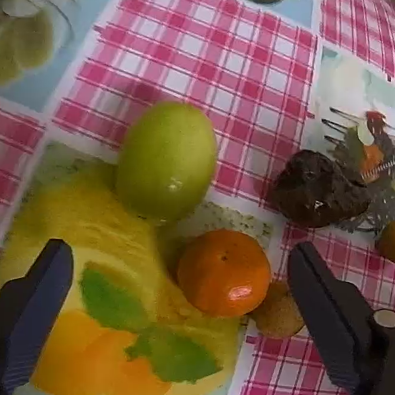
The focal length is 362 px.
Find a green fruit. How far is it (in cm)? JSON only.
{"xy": [166, 161], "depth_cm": 13.3}
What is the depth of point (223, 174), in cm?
17.4
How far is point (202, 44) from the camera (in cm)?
20.0
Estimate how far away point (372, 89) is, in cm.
21.8
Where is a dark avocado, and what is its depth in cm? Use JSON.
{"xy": [321, 195], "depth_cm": 14.6}
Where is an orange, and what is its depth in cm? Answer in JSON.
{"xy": [224, 281], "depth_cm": 12.8}
